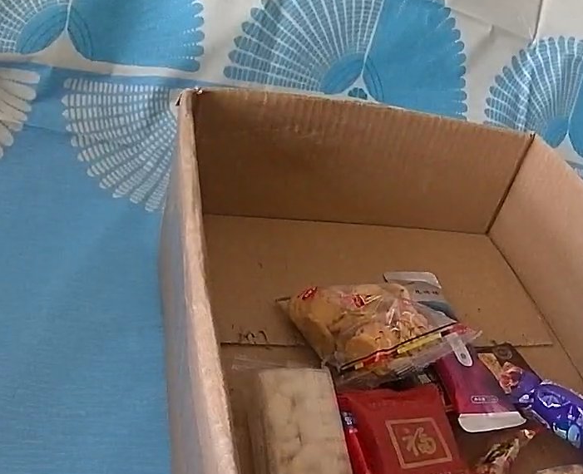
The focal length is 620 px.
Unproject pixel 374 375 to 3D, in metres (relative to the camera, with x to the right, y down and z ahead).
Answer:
(0.045, 0.073, 0.323)

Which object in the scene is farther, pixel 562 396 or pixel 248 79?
pixel 248 79

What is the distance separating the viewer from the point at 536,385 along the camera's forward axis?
0.34 m

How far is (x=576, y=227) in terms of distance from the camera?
42.0cm

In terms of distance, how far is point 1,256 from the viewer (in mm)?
416

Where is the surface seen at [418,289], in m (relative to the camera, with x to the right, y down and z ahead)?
(0.090, 0.036, 0.431)

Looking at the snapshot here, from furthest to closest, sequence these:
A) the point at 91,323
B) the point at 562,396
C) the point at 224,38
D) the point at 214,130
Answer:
1. the point at 224,38
2. the point at 214,130
3. the point at 91,323
4. the point at 562,396

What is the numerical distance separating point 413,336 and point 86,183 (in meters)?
0.32

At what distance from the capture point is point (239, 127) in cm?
42.6

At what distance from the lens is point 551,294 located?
1.448ft

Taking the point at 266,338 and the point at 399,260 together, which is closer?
the point at 266,338

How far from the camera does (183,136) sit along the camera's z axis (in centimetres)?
34.3

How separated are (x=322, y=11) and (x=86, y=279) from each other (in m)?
0.36

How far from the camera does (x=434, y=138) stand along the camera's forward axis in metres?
0.46

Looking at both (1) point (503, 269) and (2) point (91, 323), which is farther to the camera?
(1) point (503, 269)

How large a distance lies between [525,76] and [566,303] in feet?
1.25

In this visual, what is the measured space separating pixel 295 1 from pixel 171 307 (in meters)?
0.38

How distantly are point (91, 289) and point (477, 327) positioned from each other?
273 millimetres

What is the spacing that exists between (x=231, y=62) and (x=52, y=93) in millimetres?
169

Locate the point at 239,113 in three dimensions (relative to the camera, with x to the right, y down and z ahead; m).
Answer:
(-0.035, -0.086, 0.419)

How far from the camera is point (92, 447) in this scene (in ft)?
1.03

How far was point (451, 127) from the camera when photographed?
1.490 feet

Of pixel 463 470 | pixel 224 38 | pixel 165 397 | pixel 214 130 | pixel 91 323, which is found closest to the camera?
pixel 463 470
